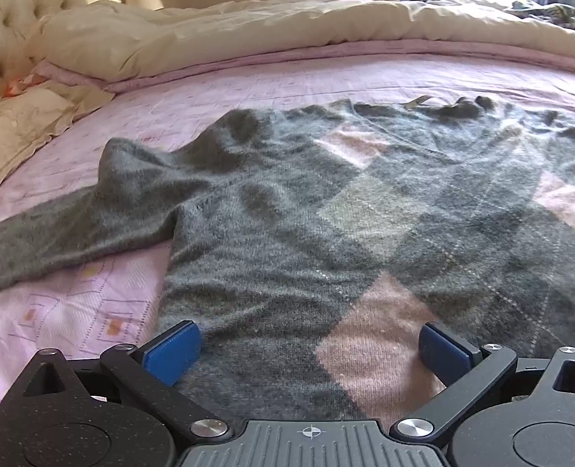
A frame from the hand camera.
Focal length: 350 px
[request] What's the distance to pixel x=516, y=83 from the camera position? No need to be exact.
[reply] approximately 43 centimeters
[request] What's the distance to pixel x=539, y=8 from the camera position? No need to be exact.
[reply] approximately 69 centimeters
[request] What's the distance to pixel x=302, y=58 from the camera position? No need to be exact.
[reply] approximately 61 centimeters
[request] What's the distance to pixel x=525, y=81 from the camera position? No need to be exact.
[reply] approximately 44 centimeters
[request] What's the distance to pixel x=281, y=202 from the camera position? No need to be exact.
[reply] approximately 22 centimeters
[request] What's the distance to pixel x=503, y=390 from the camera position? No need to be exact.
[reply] approximately 8 centimeters
